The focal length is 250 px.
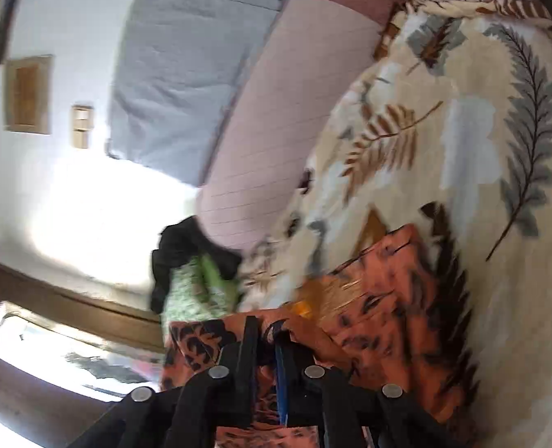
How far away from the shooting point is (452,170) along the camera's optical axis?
0.18m

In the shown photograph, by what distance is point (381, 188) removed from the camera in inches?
11.02

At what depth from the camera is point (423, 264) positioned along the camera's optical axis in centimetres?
17.9

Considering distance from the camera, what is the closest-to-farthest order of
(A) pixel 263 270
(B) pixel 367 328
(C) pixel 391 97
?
(B) pixel 367 328 → (C) pixel 391 97 → (A) pixel 263 270

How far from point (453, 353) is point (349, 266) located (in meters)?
0.17

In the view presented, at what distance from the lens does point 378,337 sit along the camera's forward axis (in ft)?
0.61

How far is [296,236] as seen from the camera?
0.46 metres

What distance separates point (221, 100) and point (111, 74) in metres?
0.41

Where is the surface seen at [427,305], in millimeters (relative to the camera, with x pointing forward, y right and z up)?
(159, 116, -58)

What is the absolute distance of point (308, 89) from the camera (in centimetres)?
39.5

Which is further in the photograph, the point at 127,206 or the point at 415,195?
the point at 127,206

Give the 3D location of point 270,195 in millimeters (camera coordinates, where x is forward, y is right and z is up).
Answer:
(525, -11, 59)

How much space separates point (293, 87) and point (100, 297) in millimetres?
1462

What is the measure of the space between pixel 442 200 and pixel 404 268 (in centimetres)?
7.2

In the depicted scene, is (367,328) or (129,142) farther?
(129,142)

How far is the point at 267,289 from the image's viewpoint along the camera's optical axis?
1.688 ft

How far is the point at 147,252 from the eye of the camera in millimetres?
1078

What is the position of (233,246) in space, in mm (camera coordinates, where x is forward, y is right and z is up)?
(621, -105, -55)

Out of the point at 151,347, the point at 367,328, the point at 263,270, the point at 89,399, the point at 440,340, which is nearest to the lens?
the point at 440,340

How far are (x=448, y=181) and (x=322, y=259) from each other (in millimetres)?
219

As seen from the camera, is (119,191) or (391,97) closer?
(391,97)

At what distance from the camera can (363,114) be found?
345 mm

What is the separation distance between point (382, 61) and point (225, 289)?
0.60 metres
